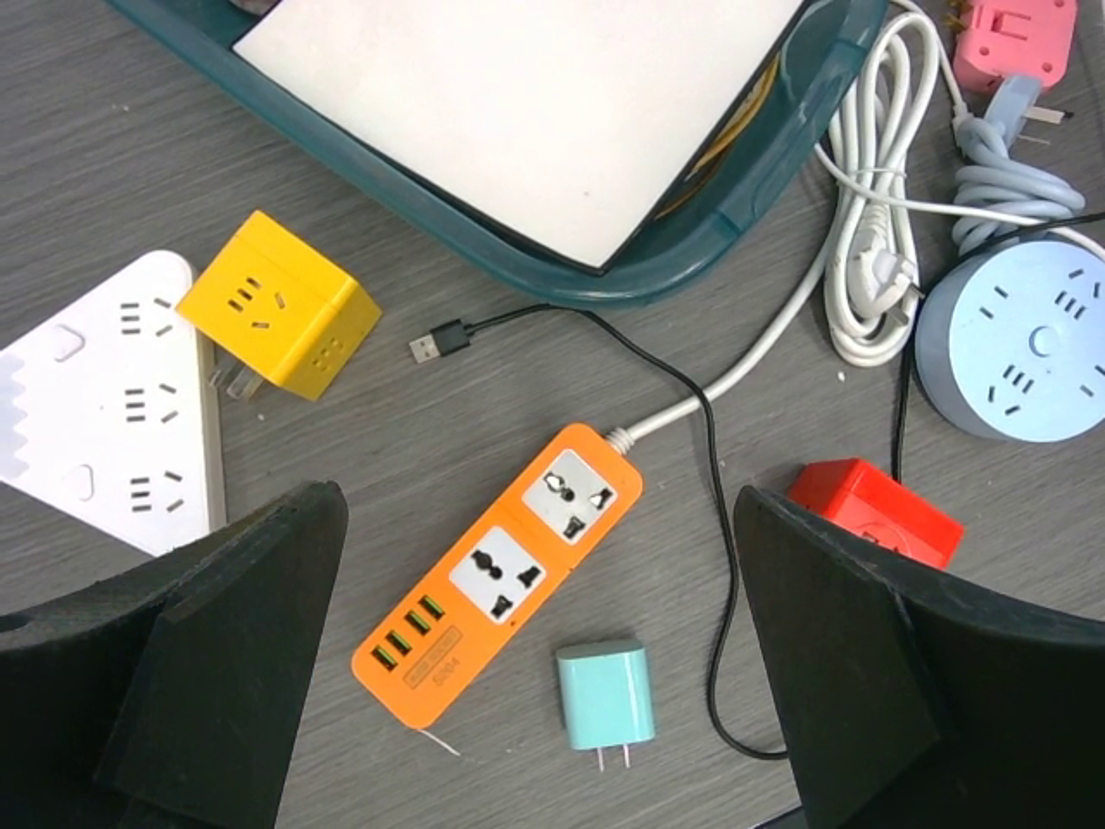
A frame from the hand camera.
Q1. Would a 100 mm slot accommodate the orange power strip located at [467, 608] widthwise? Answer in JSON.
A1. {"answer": true}

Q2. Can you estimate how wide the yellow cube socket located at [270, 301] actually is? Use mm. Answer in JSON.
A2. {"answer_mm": 74}

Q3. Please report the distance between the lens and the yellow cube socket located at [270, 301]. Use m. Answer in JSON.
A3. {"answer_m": 0.296}

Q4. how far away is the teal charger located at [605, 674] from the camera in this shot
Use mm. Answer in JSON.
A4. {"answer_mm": 314}

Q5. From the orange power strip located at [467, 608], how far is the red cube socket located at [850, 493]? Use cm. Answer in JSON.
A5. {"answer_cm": 17.9}

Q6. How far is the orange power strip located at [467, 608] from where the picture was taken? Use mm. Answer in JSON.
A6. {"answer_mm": 312}

